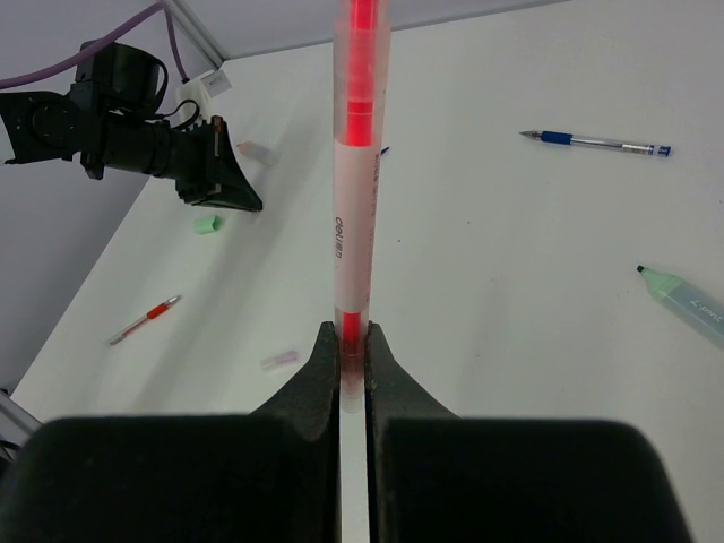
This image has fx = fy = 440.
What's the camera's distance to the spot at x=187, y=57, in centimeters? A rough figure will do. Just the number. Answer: 87
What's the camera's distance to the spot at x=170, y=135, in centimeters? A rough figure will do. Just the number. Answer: 49
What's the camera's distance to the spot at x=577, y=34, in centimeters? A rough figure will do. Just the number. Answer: 50
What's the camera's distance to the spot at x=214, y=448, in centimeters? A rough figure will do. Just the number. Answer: 3
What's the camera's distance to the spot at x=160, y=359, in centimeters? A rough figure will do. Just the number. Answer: 55
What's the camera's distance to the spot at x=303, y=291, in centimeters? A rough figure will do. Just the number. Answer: 50
